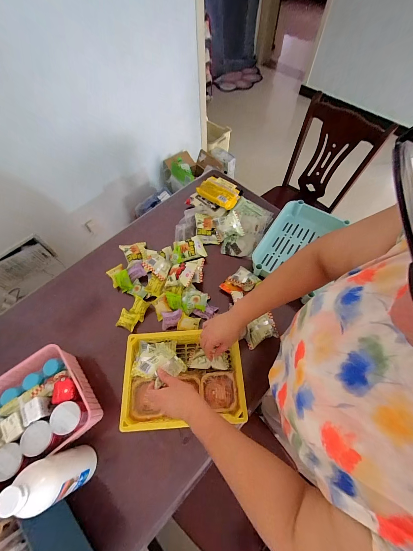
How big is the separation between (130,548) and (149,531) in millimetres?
48

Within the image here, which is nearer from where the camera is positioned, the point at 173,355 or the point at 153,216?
the point at 173,355

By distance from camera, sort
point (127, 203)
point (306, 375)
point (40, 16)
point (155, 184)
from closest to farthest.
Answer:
point (306, 375)
point (40, 16)
point (127, 203)
point (155, 184)

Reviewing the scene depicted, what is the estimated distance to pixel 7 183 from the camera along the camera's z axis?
106.8cm

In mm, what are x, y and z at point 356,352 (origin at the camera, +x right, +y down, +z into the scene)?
(174, 89, 267)

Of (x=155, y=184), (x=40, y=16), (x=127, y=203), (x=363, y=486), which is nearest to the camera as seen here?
(x=363, y=486)

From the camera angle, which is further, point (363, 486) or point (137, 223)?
point (137, 223)

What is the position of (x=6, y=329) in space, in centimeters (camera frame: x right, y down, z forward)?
(-60.3, 16.3, 69.0)

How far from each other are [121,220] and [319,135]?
1184mm

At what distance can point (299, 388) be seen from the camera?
1.038 feet

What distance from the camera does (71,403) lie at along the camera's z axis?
1.765 ft

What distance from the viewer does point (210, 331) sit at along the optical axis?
541 mm

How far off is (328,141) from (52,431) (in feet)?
4.76

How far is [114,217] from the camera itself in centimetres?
143.5

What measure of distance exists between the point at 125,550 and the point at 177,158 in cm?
164.9

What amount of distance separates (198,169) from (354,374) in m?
1.51

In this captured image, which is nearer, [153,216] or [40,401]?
[40,401]

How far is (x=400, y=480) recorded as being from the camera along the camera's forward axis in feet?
0.59

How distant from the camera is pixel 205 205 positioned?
2.927 feet

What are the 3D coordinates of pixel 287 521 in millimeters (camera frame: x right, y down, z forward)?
(102, 312, 291)

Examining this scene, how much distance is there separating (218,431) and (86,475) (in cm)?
36.8

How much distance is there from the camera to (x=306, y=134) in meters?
1.13

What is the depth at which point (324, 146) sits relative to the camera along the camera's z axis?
1093 mm
